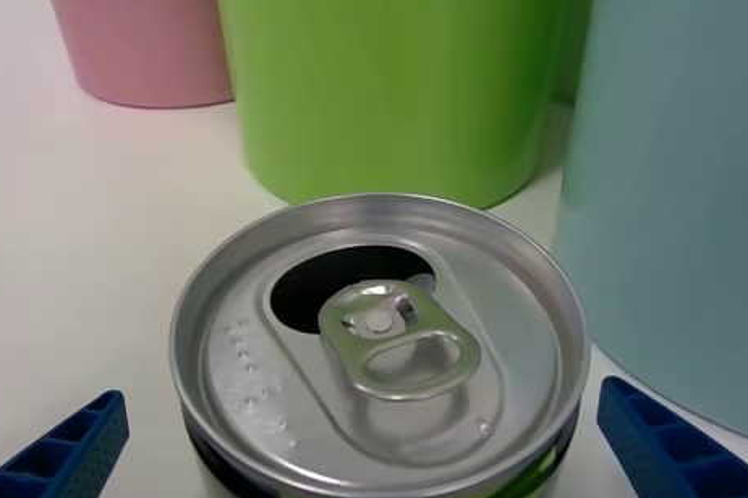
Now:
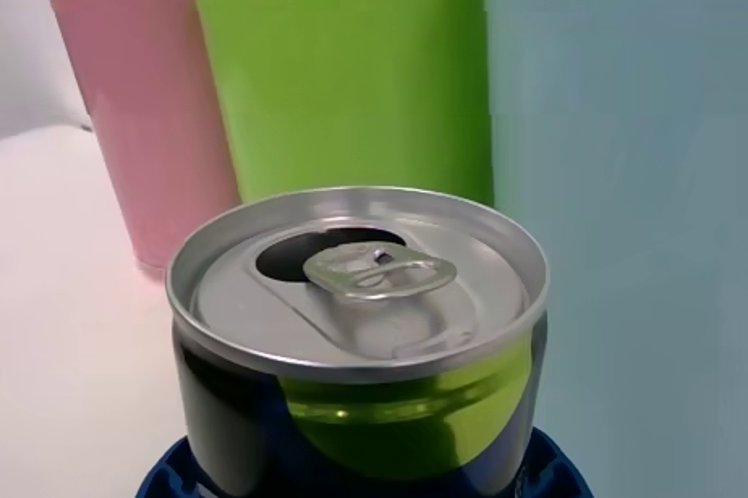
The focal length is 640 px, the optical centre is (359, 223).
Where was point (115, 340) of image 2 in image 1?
[32, 154]
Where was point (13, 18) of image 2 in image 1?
out of view
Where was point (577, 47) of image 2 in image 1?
out of view
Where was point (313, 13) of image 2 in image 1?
out of view
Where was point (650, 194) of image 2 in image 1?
out of view
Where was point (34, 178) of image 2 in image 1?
out of view
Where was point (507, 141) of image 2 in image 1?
out of view
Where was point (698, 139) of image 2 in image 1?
out of view
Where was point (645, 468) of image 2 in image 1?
out of view
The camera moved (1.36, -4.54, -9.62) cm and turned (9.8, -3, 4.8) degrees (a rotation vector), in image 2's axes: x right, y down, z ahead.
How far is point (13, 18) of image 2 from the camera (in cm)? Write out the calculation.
In image 1: out of view, so can't triangulate
Depth ≈ 84.4 cm
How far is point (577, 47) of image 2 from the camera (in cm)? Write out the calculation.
In image 1: out of view, so can't triangulate
Depth ≈ 19.1 cm
